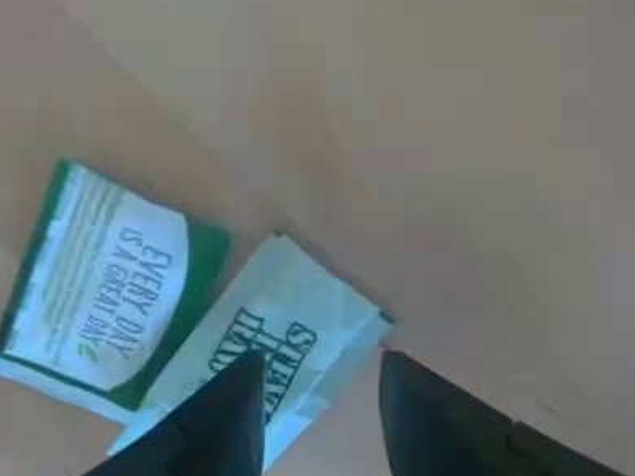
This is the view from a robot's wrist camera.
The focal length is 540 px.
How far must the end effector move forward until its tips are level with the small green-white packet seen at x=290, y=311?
1.6 cm.

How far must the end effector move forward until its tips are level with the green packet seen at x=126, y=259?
1.7 cm.

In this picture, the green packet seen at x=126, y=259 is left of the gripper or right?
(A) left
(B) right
(A) left

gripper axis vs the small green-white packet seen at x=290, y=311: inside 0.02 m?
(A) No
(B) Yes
(B) Yes

